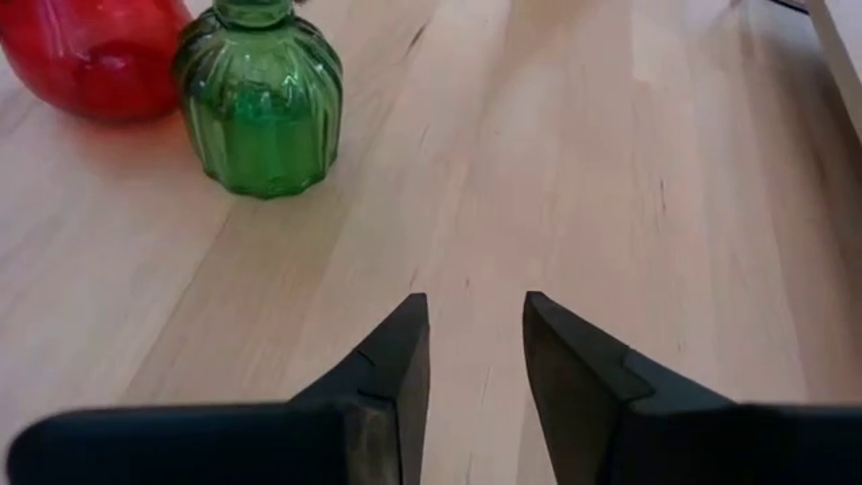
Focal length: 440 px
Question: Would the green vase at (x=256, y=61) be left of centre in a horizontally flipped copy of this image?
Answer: no

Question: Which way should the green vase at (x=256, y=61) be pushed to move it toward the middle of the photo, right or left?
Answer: right

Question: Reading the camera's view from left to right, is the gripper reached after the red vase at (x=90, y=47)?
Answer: yes

